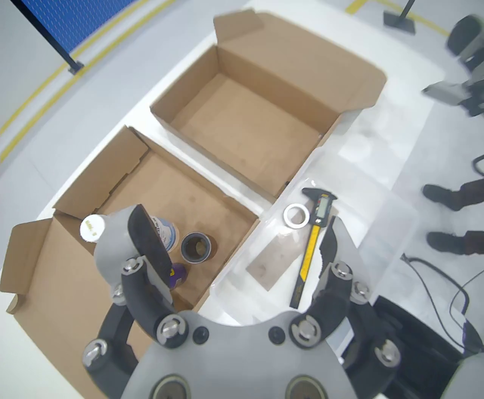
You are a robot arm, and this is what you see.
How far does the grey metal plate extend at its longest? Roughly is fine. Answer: About 13 cm.
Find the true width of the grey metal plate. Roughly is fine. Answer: About 6 cm.
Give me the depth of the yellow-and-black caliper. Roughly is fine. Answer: About 34 cm.
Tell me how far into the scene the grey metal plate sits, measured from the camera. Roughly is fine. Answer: About 35 cm.
